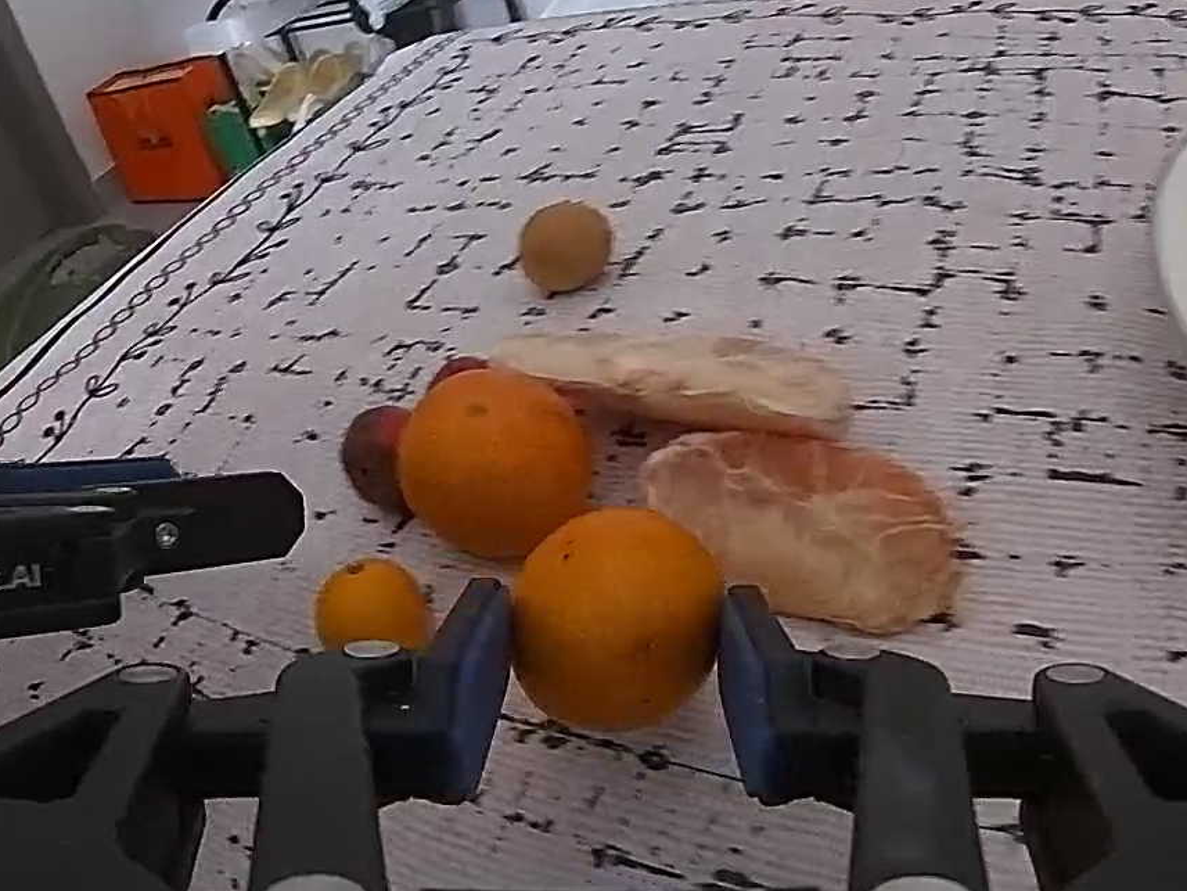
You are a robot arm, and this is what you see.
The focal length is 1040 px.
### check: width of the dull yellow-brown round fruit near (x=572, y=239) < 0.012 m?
nope

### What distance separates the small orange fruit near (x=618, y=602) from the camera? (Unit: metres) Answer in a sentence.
The range from the camera to the small orange fruit near (x=618, y=602) is 0.129 m.

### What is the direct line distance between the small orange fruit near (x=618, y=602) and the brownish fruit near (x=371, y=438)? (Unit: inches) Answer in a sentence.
Between the small orange fruit near (x=618, y=602) and the brownish fruit near (x=371, y=438), the distance is 5.0 in.

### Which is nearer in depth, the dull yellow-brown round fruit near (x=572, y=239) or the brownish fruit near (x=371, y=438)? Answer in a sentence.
Of the dull yellow-brown round fruit near (x=572, y=239) and the brownish fruit near (x=371, y=438), the shallower in depth is the brownish fruit.

